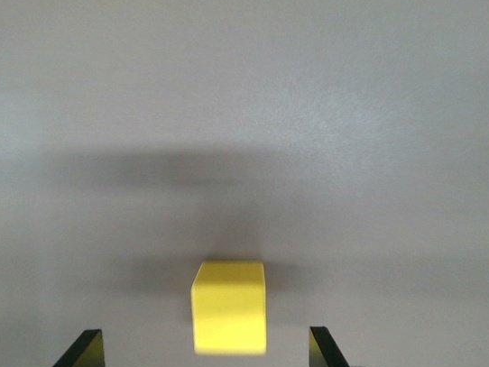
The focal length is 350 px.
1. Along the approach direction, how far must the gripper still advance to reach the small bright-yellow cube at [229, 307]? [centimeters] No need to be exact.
7 cm.
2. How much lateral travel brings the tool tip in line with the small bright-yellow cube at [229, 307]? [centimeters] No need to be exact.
1 cm to the right.
